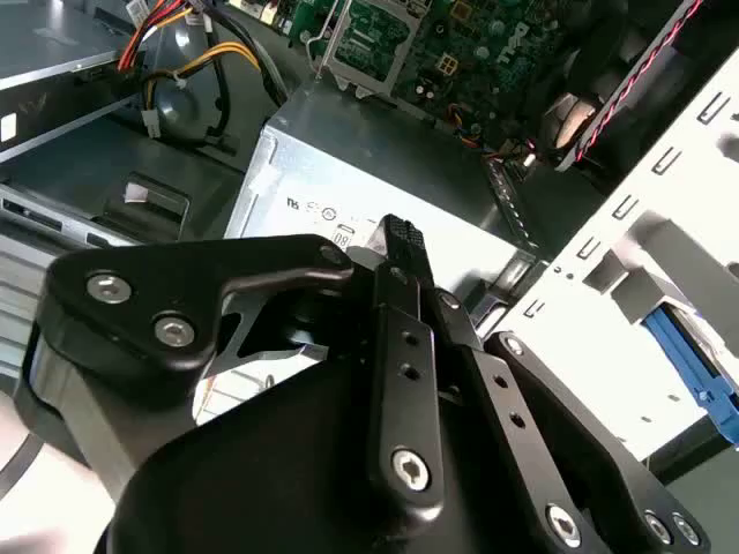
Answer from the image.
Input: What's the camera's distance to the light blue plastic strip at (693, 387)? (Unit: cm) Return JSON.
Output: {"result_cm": 31.1}
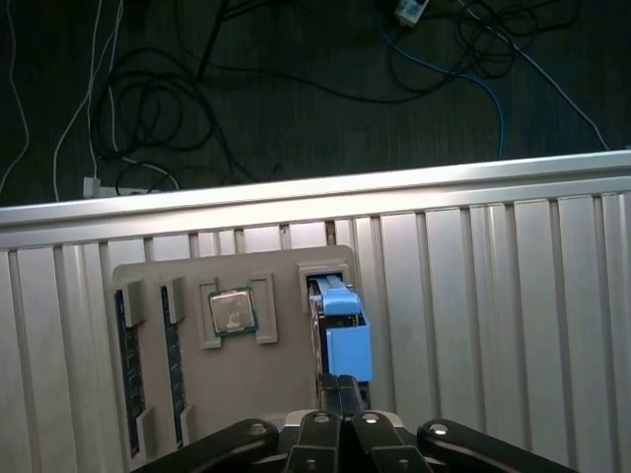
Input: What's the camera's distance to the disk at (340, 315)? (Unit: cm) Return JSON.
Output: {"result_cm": 18.4}
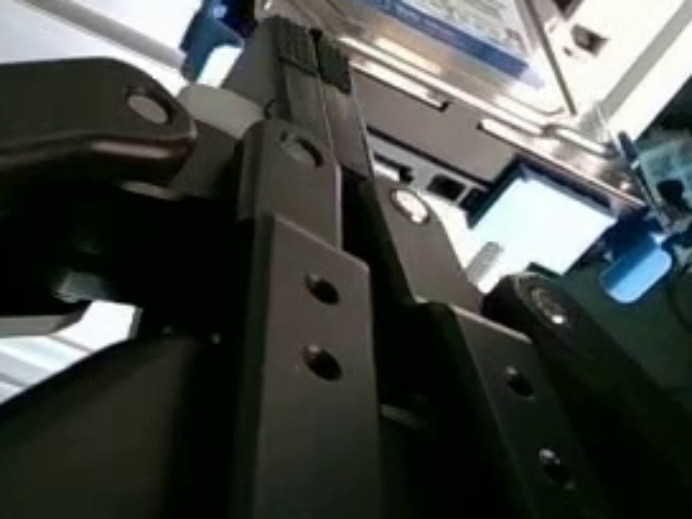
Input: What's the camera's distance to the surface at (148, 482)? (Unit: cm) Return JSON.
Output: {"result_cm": 7.6}
